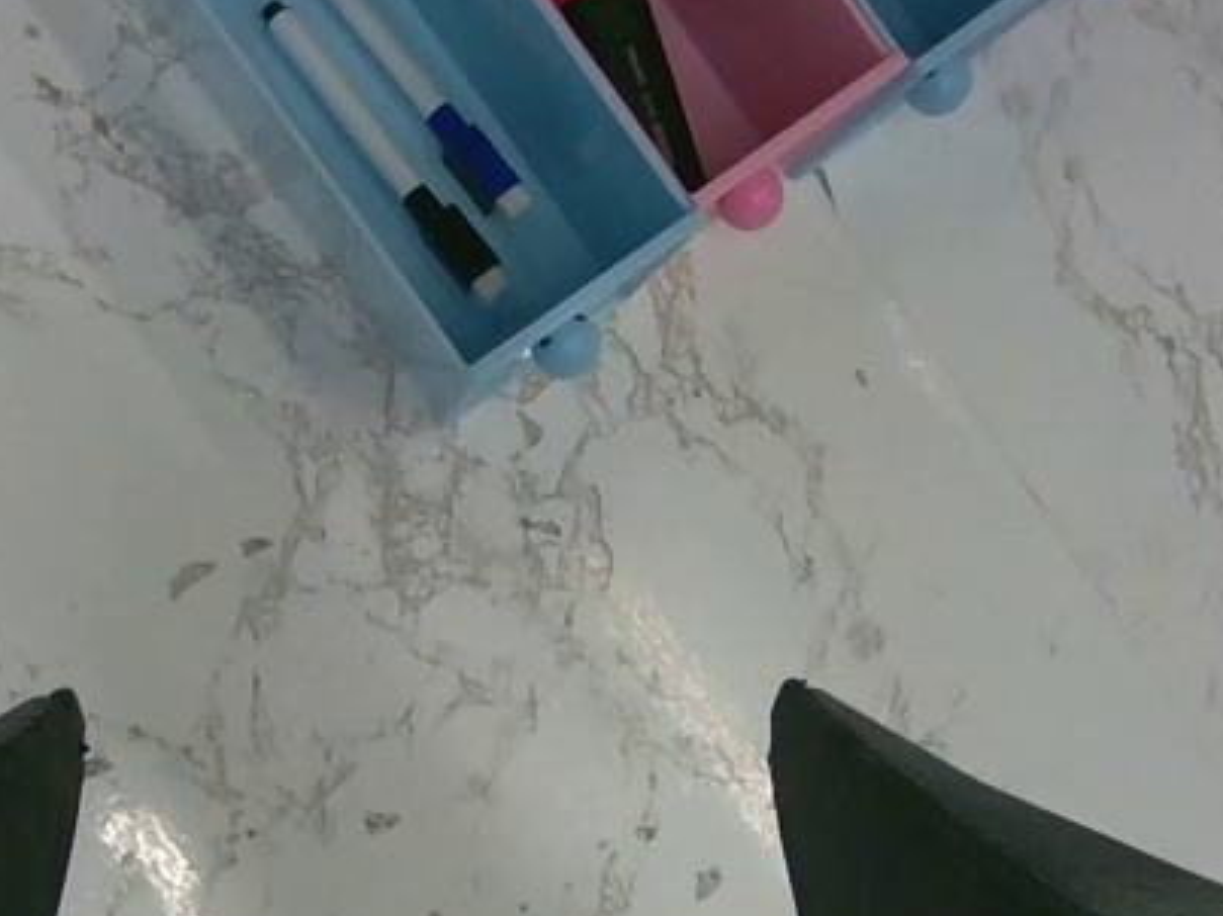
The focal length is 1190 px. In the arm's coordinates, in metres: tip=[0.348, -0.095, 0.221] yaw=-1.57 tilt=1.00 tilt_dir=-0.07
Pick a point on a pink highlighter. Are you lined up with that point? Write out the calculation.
Pink highlighter: pixel (617, 28)
Going straight down, the gripper lands at: (348, 712)
Offset right in the image ≈ 0.079 m
Offset up in the image ≈ 0.207 m
Image right, in the arm's axes = (cos(yaw), sin(yaw)) = (cos(-1.57), sin(-1.57)) = (0.001, -1.000)
Image up, in the arm's axes = (-sin(yaw), cos(yaw)) = (1.000, 0.001)
Move = offset right × image right + offset up × image up = 0.079 × (0.001, -1.000) + 0.207 × (1.000, 0.001) = (0.207, -0.079) m
Target = tip + move = (0.348, -0.095) + (0.207, -0.079) = (0.555, -0.174) m
Length of the move = √(0.207² + (-0.079)²) = 0.222 m
Lined up (within 0.02 m)? 0.222 ≥ 0.02, so no
